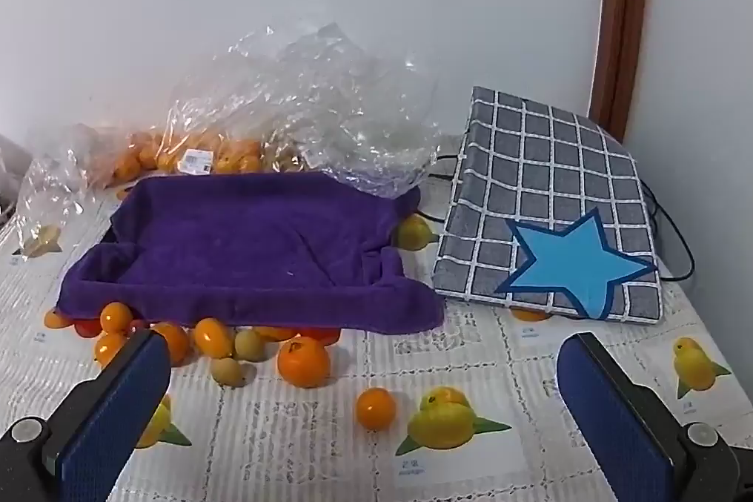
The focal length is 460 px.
Input: For someone standing across from the camera and looking straight back at it, is the large orange at 303,362 to the left or right of the blue star at 575,262?
Output: Right.
Input: Which half of the photo would you search to find the blue star at 575,262, left or right?
Output: Right.
